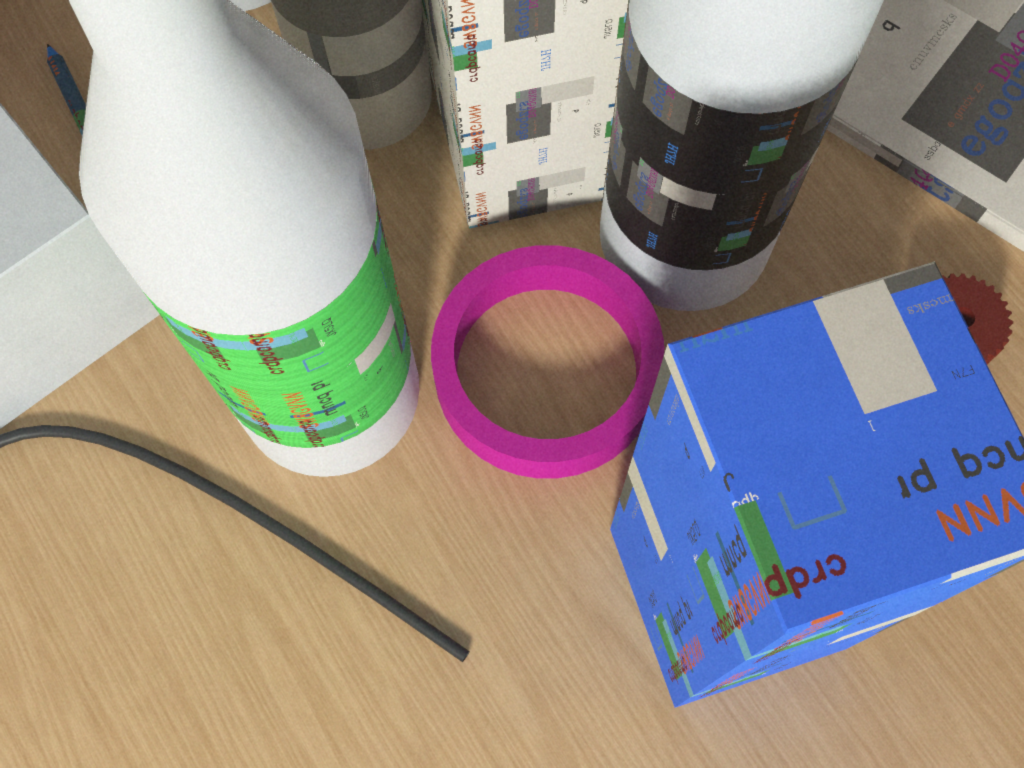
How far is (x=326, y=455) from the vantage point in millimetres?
444

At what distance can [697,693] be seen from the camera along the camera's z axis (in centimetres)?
38.6

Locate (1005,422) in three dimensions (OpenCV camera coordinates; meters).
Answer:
(0.116, 0.009, 0.269)

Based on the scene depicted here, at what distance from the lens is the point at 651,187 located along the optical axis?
0.416 metres

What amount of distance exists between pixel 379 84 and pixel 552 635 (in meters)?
0.238

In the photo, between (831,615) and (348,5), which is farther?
(348,5)

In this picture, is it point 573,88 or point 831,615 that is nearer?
point 831,615

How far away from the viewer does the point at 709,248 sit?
0.440 metres

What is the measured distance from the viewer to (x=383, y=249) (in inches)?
14.16

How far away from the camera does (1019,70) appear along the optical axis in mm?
523

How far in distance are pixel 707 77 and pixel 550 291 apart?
16.9 cm

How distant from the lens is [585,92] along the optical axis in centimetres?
43.1

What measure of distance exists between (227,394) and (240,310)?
0.086m

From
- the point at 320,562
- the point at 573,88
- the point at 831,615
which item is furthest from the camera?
the point at 320,562

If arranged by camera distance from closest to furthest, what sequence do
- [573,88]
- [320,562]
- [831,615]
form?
1. [831,615]
2. [573,88]
3. [320,562]

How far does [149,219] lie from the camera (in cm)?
28.4

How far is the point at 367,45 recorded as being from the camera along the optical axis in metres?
0.456

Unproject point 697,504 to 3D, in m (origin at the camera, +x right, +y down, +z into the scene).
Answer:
(0.048, 0.031, 0.298)

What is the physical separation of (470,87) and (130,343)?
19.1 centimetres

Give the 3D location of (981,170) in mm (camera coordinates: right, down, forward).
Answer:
(207, -94, 505)

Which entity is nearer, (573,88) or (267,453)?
(573,88)

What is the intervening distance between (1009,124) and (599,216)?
188 mm
